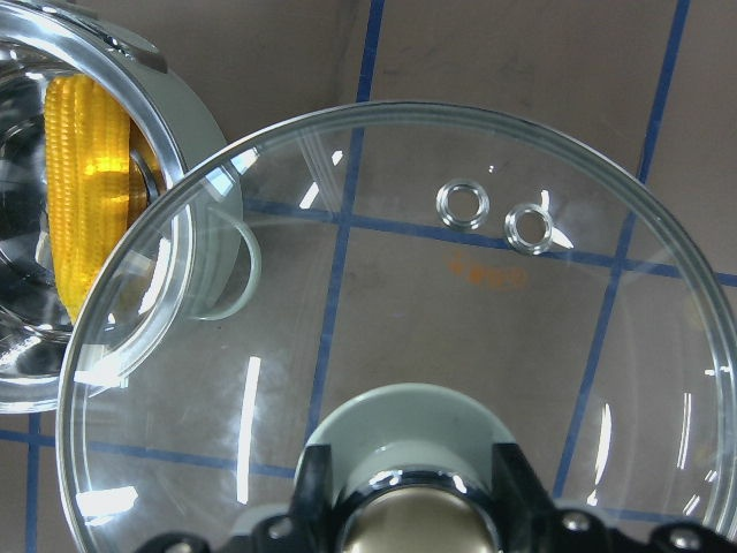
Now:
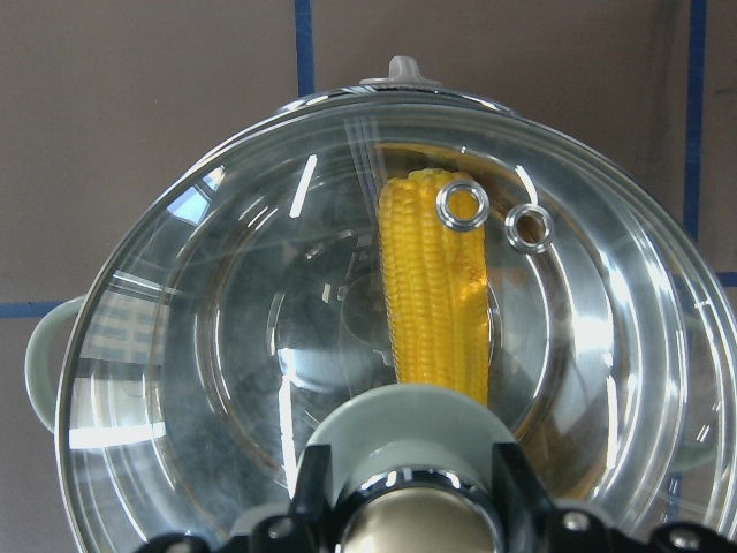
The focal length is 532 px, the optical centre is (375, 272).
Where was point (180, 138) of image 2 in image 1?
out of view
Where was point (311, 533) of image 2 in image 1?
on the gripper
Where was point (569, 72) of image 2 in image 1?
[269, 31]
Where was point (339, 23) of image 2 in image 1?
out of view
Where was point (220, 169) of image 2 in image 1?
out of view
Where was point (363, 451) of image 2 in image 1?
moved
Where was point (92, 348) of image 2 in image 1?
out of view
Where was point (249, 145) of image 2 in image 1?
out of view
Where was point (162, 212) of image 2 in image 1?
out of view
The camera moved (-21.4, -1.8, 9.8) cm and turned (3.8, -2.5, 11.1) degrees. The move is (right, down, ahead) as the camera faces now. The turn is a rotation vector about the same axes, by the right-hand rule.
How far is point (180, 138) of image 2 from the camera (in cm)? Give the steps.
Same point in image 1: out of view, so can't triangulate
Estimated depth ≈ 32.7 cm
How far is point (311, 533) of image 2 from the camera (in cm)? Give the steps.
Same point in image 1: it moves with the camera, so can't triangulate
Estimated depth ≈ 11.1 cm
